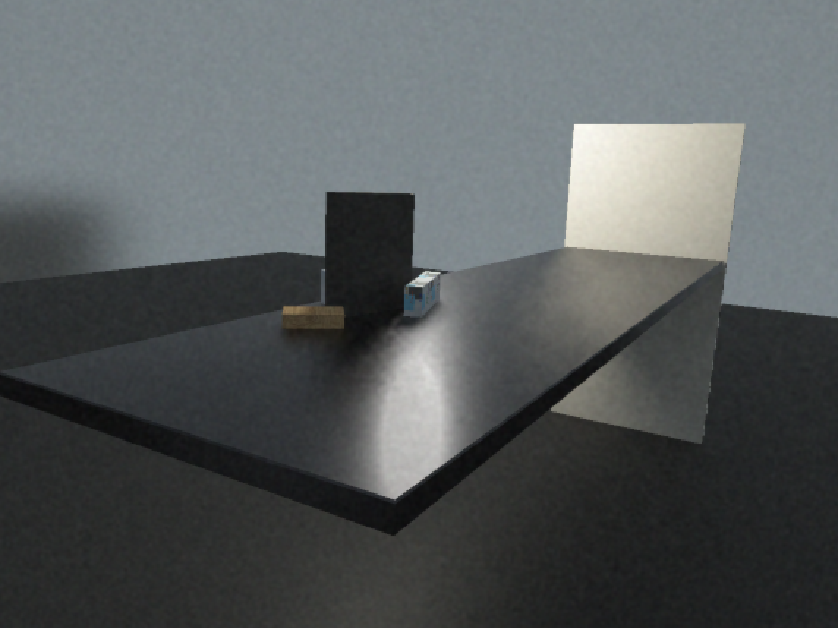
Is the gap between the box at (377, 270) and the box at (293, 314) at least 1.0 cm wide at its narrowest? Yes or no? yes
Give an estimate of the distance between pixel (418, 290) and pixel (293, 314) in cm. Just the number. 22.1
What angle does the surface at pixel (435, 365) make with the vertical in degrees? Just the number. 90
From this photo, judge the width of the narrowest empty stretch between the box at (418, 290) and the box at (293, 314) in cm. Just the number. 11.0
